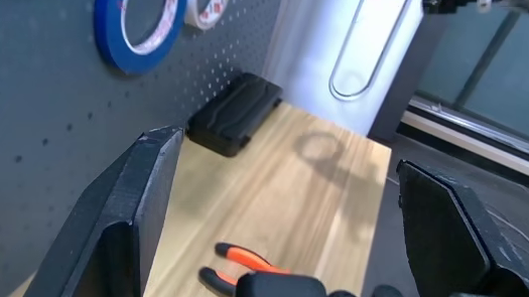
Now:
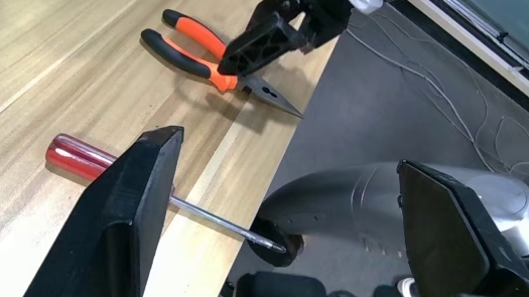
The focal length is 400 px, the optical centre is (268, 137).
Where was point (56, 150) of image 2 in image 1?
out of view
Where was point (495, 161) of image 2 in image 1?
out of view
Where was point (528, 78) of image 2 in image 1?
out of view
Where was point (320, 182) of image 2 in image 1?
out of view
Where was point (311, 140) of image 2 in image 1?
out of view
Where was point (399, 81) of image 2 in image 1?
hidden
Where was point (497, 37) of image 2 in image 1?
out of view
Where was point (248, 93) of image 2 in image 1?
out of view
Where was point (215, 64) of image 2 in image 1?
hidden
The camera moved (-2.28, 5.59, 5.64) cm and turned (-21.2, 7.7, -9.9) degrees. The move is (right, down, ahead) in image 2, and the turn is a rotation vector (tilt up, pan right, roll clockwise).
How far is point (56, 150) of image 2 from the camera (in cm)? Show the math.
In image 1: out of view, so can't triangulate
Estimated depth ≈ 25.7 cm
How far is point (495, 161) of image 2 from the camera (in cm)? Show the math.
In image 1: out of view, so can't triangulate
Estimated depth ≈ 164.3 cm
